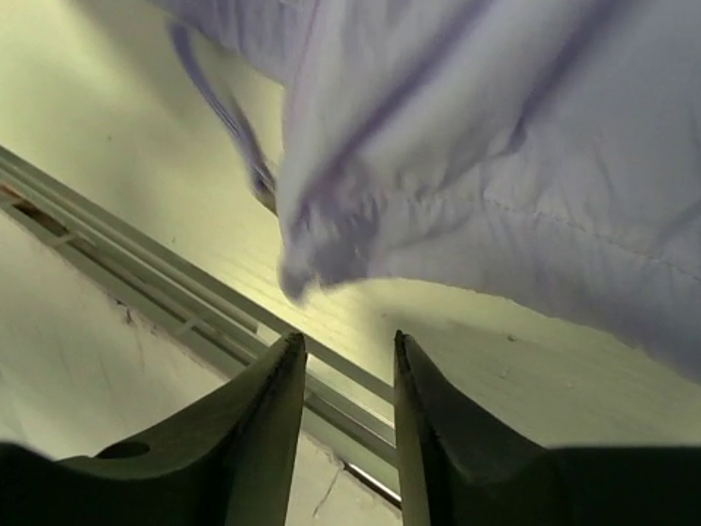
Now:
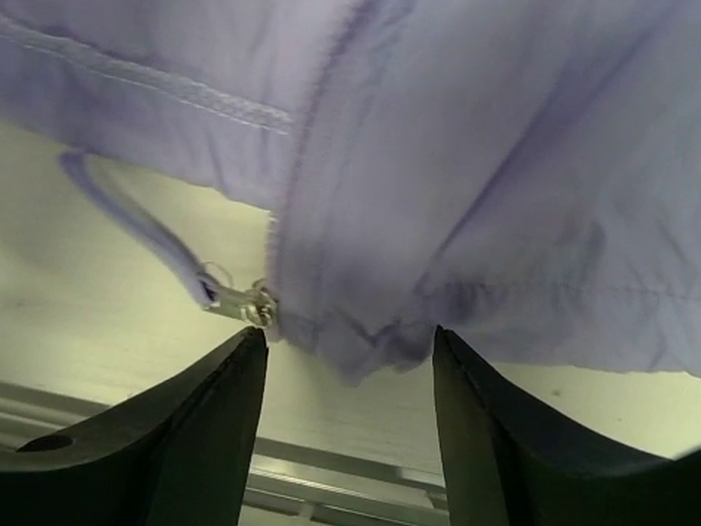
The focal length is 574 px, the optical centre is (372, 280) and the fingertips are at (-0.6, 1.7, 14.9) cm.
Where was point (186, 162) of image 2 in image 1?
[219, 29]
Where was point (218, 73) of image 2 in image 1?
out of view
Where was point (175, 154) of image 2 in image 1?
[213, 19]
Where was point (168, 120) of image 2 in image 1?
out of view
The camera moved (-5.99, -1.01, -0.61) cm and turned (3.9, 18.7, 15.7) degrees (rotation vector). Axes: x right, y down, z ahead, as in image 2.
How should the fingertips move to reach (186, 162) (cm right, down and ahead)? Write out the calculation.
Match in image 1: (219, 29)
Lens distortion: small
With the camera's turn undone = (219, 29) rotated by (-3.9, -18.7, -15.7) degrees = (-72, 120)
Parallax in x = -72 − 186 = -258 px
Pixels from centre = -72 − 372 = -444 px
Depth = (focal length × move right − pixels from centre × move ahead) ÷ parallax = (574 × (-5.99) − (-444) × (-0.61)) ÷ (-258) = (-3438.26 − 270.84) ÷ (-258) = -3709.1 ÷ (-258) = 14.4 cm
Right of the camera = (x − centre x) × depth ÷ focal length = (186 − 372) × 14.4 ÷ 574 = -4.7 cm
Down from the camera = (y − centre y) × depth ÷ focal length = (162 − 280) × 14.4 ÷ 574 = -3.0 cm
Offset = (right, down, depth) − fingertips = (-4.7, -3.0, 14.4) − (-0.6, 1.7, 14.9) = (-4.1, -4.7, -0.5) cm
Between the fingers? no
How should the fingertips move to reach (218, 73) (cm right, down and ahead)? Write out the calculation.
Match in image 1: out of view, so can't triangulate
Depth ≈ 13.4 cm
Right of the camera = (x − centre x) × depth ÷ focal length = (218 − 372) × 13.4 ÷ 574 = -3.6 cm
Down from the camera = (y − centre y) × depth ÷ focal length = (73 − 280) × 13.4 ÷ 574 = -4.8 cm
Offset = (right, down, depth) − fingertips = (-3.6, -4.8, 13.4) − (-0.6, 1.7, 14.9) = (-3.0, -6.5, -1.5) cm
Between the fingers? no
